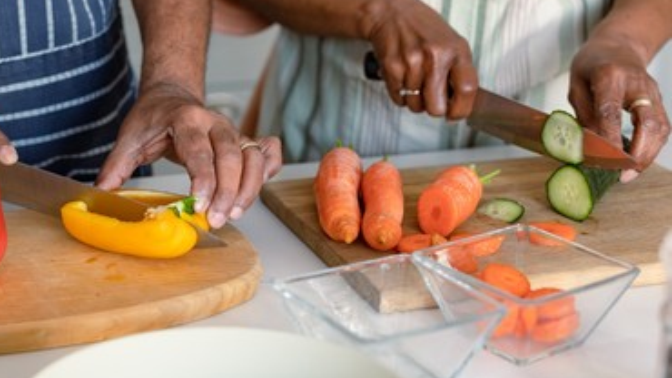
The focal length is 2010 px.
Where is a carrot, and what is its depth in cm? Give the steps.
Location: (338, 193)
Edges: (336, 146), (340, 240)
Apparent span = √((340 - 336)² + (240 - 146)²) = 94 px
Real span ≈ 7.9 cm
Depth = focal length · real span / apparent span = 2010 · 7.9 / 94 = 168.9 cm
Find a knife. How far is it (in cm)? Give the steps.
Location: (523, 126)
Edges: (364, 64), (636, 166)
Apparent span = √((636 - 364)² + (166 - 64)²) = 290 px
Real span ≈ 26.7 cm
Depth = focal length · real span / apparent span = 2010 · 26.7 / 290 = 185.1 cm
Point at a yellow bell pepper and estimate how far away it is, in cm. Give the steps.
Location: (131, 233)
Edges: (62, 220), (197, 238)
Apparent span = √((197 - 62)² + (238 - 220)²) = 136 px
Real span ≈ 10.6 cm
Depth = focal length · real span / apparent span = 2010 · 10.6 / 136 = 156.7 cm
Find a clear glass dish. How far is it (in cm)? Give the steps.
Location: (393, 317)
Edges: (271, 284), (485, 340)
Apparent span = √((485 - 271)² + (340 - 284)²) = 221 px
Real span ≈ 16.0 cm
Depth = focal length · real span / apparent span = 2010 · 16.0 / 221 = 145.5 cm
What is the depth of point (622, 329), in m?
1.49
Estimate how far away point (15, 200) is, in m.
1.68
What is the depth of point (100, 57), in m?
1.94
